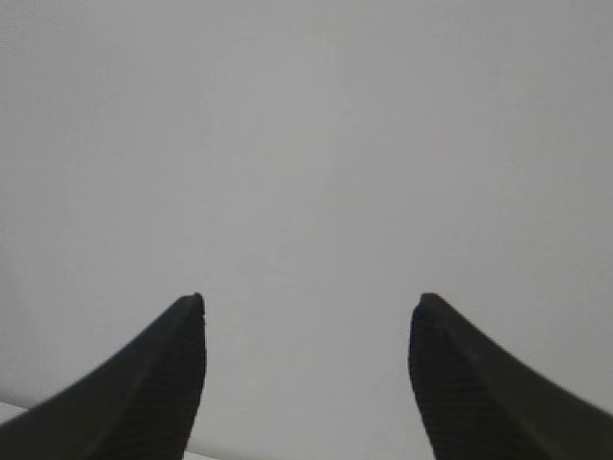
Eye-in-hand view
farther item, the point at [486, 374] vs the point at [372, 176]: point at [372, 176]
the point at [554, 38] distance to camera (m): 0.454
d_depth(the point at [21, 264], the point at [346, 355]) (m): 0.109
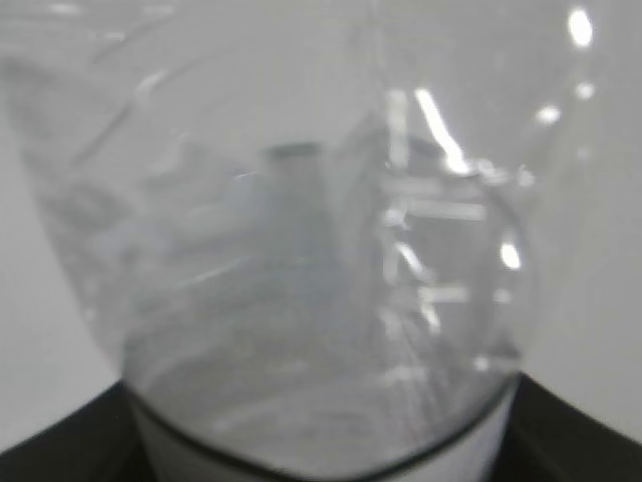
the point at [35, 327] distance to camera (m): 0.330
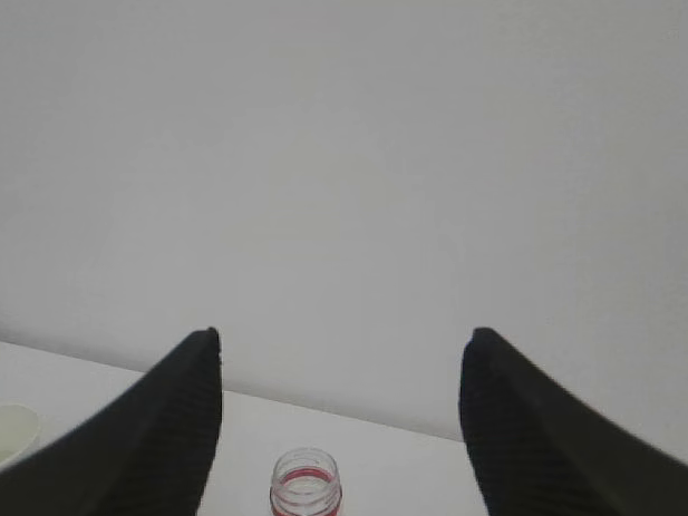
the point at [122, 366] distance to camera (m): 0.691
